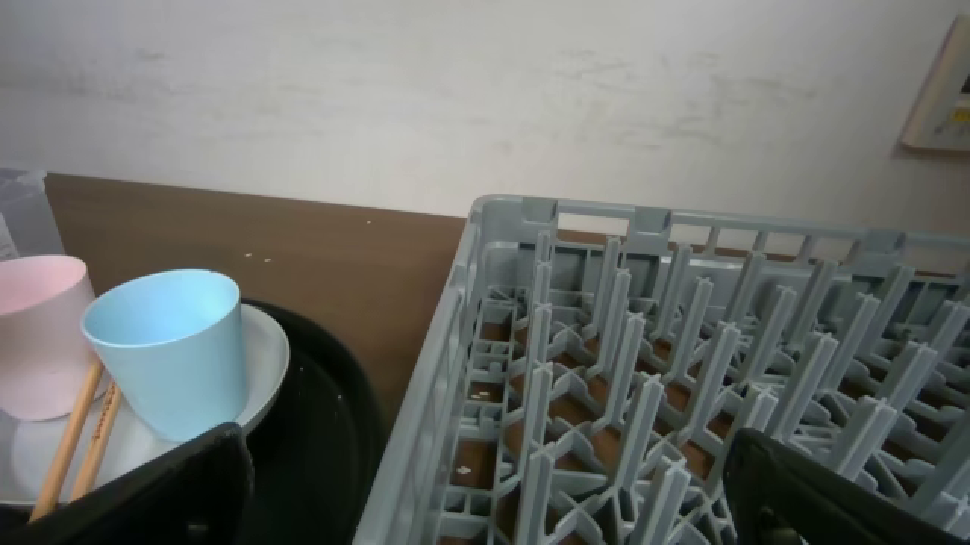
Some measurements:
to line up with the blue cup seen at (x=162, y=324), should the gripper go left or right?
Left.

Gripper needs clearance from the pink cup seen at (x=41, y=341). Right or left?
Right.

